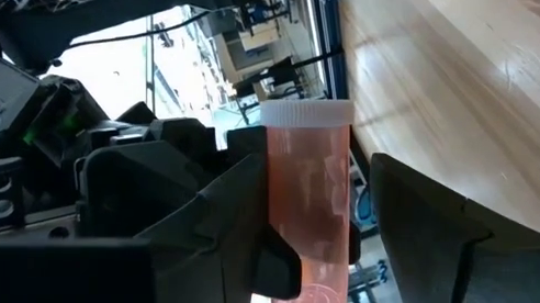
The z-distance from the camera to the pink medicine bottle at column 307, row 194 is 9.9 centimetres.
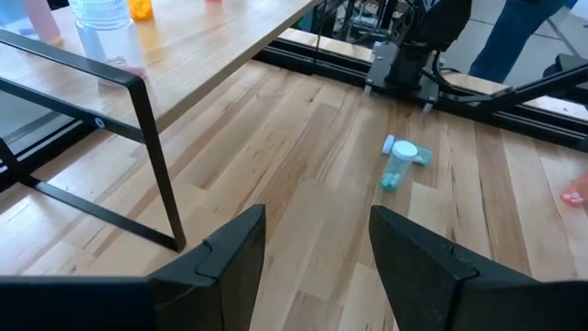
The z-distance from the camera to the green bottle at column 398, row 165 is 34.5 centimetres.
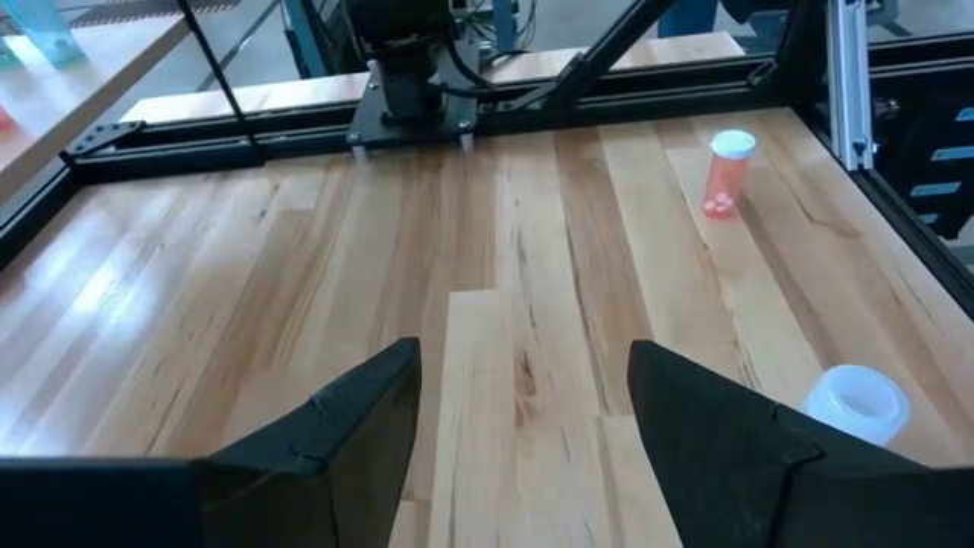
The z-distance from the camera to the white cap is 34.6 centimetres.
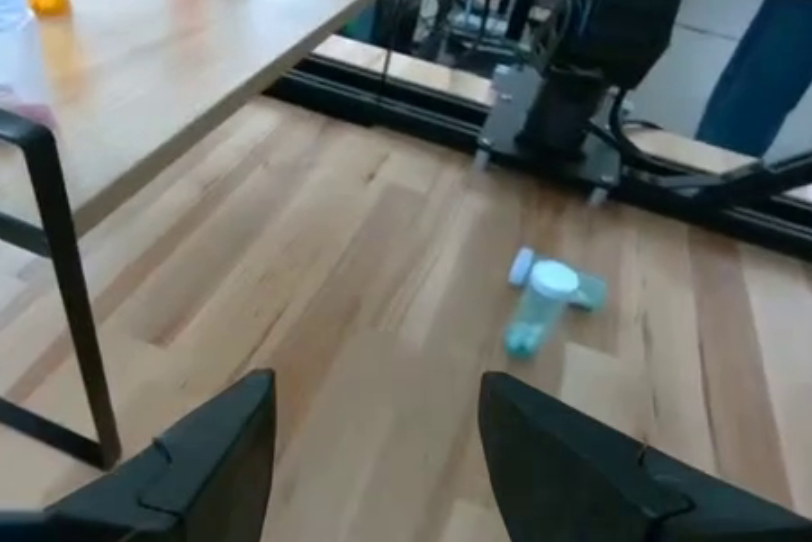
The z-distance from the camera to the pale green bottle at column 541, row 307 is 34.3 centimetres.
